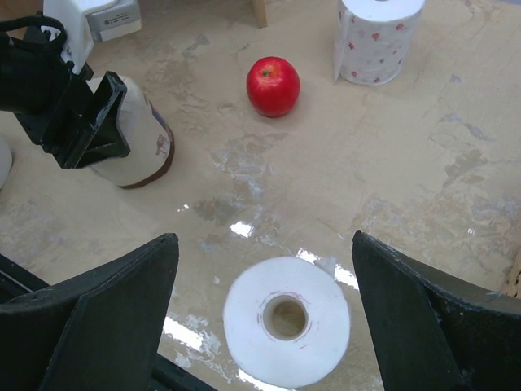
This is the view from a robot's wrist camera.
Is it the red apple or the bare white roll located at (288, 360) that's closer to the camera?

The bare white roll.

Set the gripper width for the red apple: how wide is it? (Unit: mm)

73 mm.

